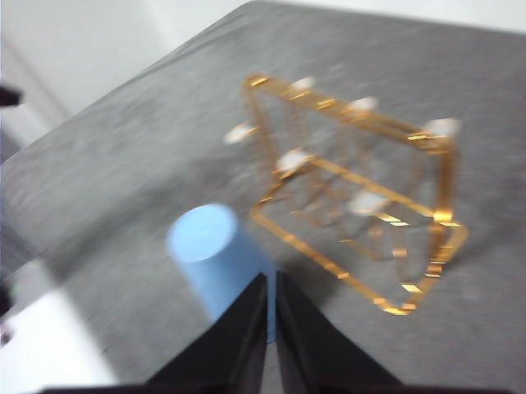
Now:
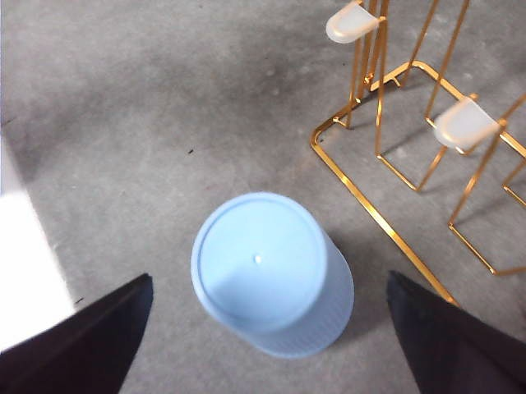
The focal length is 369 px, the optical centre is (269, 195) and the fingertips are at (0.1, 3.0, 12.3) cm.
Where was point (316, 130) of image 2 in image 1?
[253, 206]
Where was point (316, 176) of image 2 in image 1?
[256, 234]
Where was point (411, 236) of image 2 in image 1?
[325, 252]
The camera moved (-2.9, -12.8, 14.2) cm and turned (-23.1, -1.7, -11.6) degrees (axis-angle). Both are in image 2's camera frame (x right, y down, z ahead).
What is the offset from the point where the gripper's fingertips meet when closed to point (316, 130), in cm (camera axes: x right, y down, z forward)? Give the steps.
Match in image 1: (253, 206)
Lens distortion: small
Corrected for the turn = (253, 206) rotated by (23.1, 1.7, 11.6) degrees = (277, 49)
Shift in y = 49 - 130 = -81 px
Pixels from centre = 49 - 195 = -146 px
Depth = (focal length × move down - pixels from centre × move ahead) / shift = (369 × (-12.8) - (-146) × 14.2) / (-81) = (-4723.2 - (-2073.2)) / (-81) = -2650 / (-81) = 32.7 cm
Right of the camera = (x - centre x) × depth / focal length = (316 - 269) × 32.7 / 369 = 4.2 cm
Down from the camera = (y - centre y) × depth / focal length = (130 - 195) × 32.7 / 369 = -5.8 cm
Offset = (right, down, depth) - fingertips = (4.2, -5.8, 32.7) - (0.1, 3.0, 12.3) = (4.1, -8.8, 20.4) cm
Between the fingers? no
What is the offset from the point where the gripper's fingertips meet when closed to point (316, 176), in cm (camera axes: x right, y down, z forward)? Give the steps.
Match in image 1: (256, 234)
Lens distortion: small
Corrected for the turn = (256, 234) rotated by (23.1, 1.7, 11.6) degrees = (274, 80)
Shift in y = 80 - 176 = -96 px
Pixels from centre = 80 - 195 = -115 px
Depth = (focal length × move down - pixels from centre × move ahead) / shift = (369 × (-12.8) - (-115) × 14.2) / (-96) = (-4723.2 - (-1633)) / (-96) = -3090.2 / (-96) = 32.2 cm
Right of the camera = (x - centre x) × depth / focal length = (316 - 269) × 32.2 / 369 = 4.1 cm
Down from the camera = (y - centre y) × depth / focal length = (176 - 195) × 32.2 / 369 = -1.7 cm
Offset = (right, down, depth) - fingertips = (4.1, -1.7, 32.2) - (0.1, 3.0, 12.3) = (4.0, -4.7, 19.9) cm
Between the fingers? no
